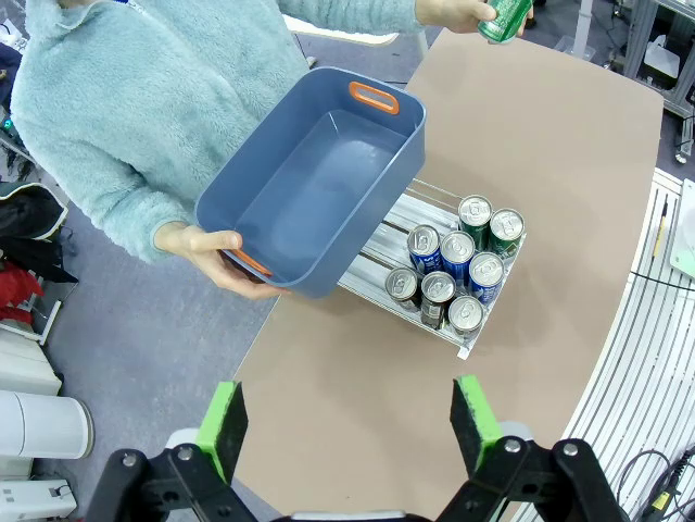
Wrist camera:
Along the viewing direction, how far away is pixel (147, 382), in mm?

1851

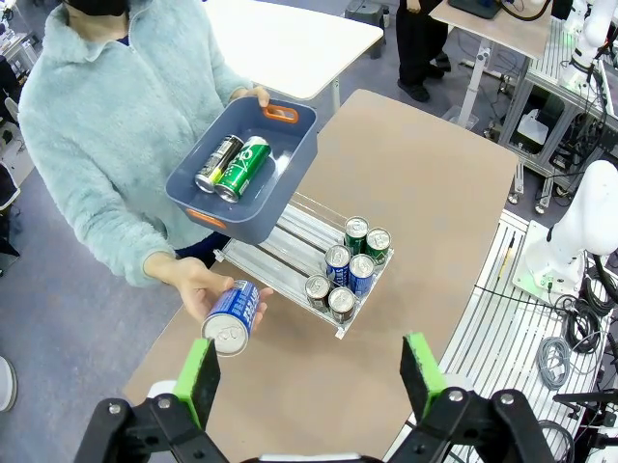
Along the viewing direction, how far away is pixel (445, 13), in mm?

1399

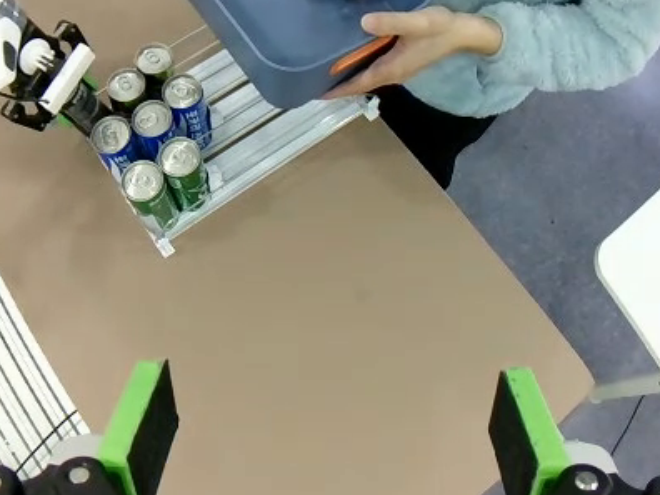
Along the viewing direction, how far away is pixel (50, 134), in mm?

838

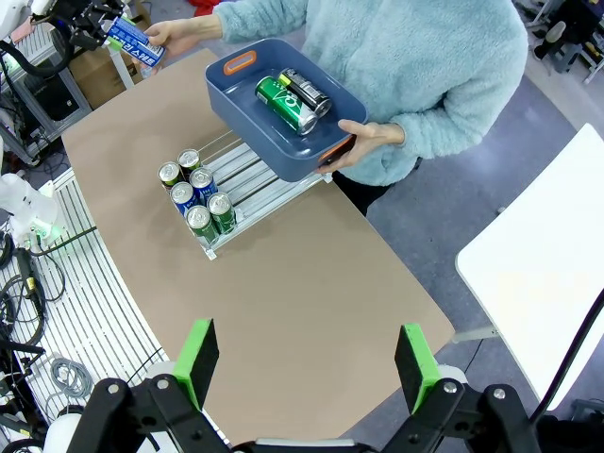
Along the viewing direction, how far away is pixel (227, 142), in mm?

914

